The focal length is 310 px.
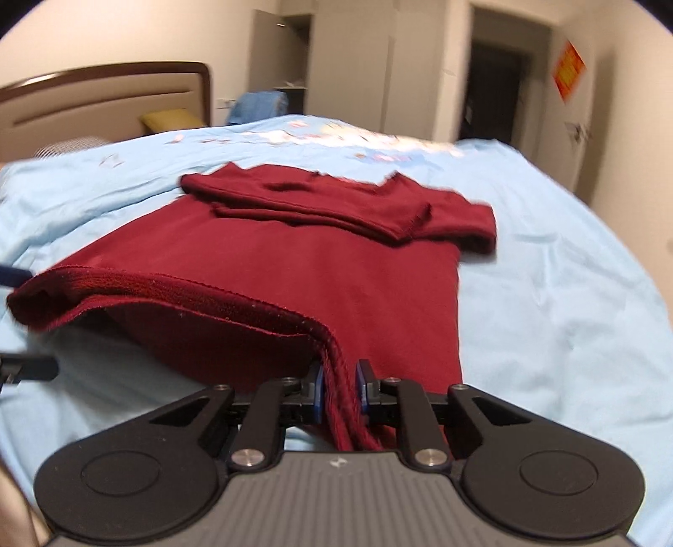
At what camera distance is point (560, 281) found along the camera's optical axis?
0.30 metres

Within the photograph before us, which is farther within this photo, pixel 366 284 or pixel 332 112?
pixel 332 112

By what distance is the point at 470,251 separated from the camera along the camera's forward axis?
0.34 m

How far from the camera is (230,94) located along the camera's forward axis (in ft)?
7.77

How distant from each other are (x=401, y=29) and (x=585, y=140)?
6.111ft

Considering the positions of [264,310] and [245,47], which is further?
[245,47]

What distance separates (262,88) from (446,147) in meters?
2.41

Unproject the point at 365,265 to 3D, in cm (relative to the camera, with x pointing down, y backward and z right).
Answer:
(-2.3, -27.9, 2.2)

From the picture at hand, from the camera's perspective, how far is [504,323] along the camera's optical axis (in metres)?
0.23

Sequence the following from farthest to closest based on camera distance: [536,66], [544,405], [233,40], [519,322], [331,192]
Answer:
[536,66], [233,40], [331,192], [519,322], [544,405]

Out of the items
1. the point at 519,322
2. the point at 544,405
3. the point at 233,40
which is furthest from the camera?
the point at 233,40

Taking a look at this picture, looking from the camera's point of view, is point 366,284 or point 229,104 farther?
point 229,104

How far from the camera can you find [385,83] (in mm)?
2389

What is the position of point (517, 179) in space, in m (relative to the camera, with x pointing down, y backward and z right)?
(-0.309, -0.725, 0.489)

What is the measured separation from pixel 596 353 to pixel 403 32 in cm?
305.7

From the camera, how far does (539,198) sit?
579 millimetres

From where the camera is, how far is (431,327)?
21.9 centimetres

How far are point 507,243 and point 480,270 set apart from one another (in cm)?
11.3

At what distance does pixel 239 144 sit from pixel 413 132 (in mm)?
2121

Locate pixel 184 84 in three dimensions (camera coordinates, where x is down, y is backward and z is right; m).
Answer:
(-1.485, -1.665, -1.127)

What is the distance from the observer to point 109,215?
0.36 meters

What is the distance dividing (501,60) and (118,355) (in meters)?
4.70

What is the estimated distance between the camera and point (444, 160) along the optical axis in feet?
2.94
